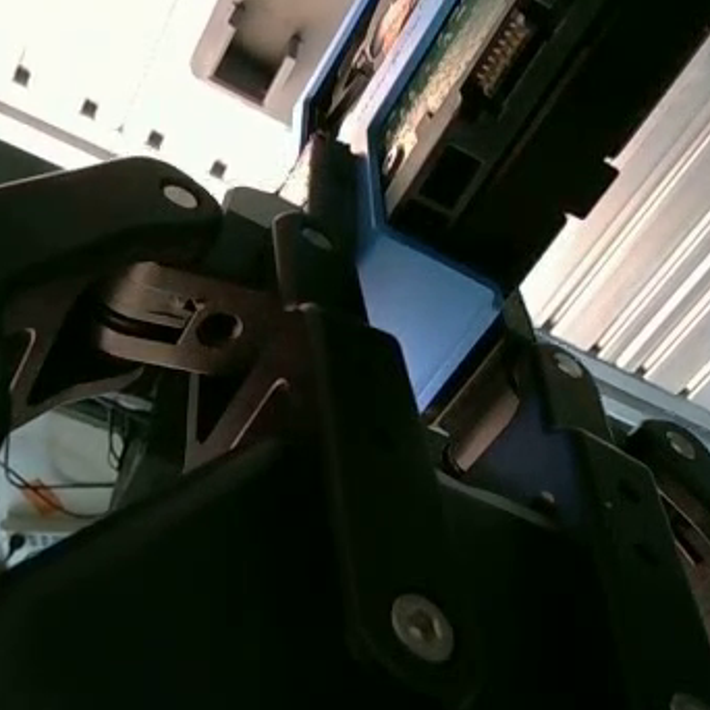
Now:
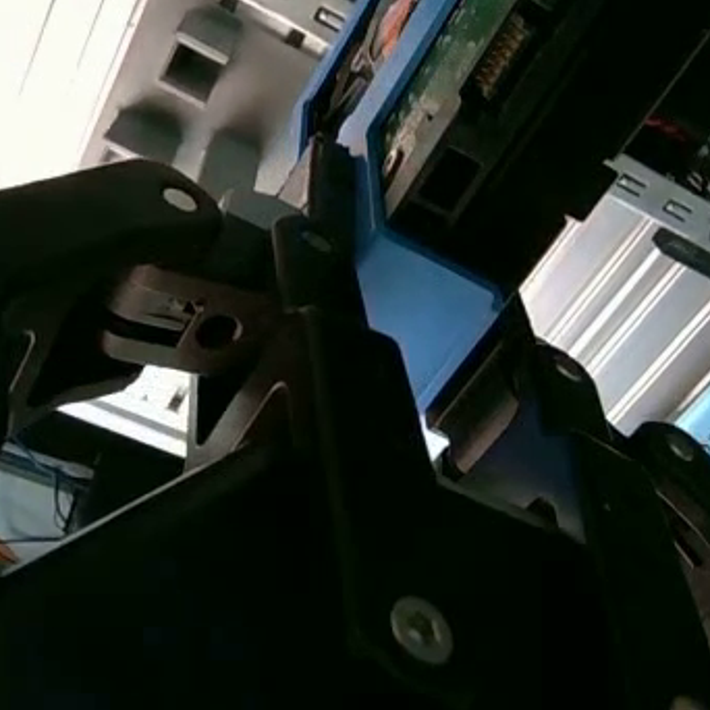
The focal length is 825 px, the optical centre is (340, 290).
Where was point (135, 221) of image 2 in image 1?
on the gripper
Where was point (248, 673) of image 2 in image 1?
on the gripper
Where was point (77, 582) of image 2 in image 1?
on the gripper
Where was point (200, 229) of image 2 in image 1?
on the gripper
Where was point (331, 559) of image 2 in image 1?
on the gripper
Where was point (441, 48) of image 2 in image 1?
moved
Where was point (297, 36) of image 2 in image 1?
out of view
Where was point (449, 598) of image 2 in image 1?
on the gripper
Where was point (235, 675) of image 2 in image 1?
on the gripper
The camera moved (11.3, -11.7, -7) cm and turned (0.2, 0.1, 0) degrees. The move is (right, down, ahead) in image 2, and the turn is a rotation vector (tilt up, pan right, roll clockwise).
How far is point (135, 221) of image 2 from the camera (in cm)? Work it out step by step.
Same point in image 1: it moves with the camera, so can't triangulate
Depth by eye ~ 10.0 cm
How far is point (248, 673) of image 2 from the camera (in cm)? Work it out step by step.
Same point in image 1: it moves with the camera, so can't triangulate
Depth by eye ~ 6.2 cm
